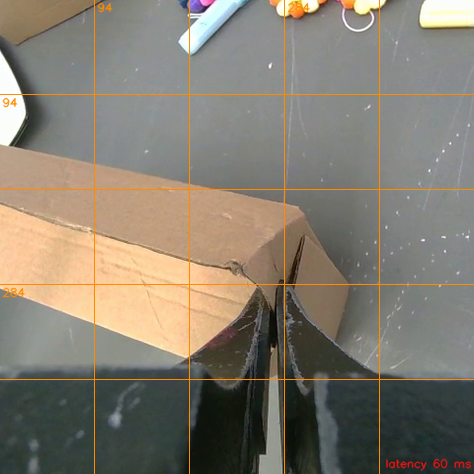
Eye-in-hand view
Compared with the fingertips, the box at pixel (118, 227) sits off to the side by 63 millimeters to the left.
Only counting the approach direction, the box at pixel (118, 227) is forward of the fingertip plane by 23 millimeters.
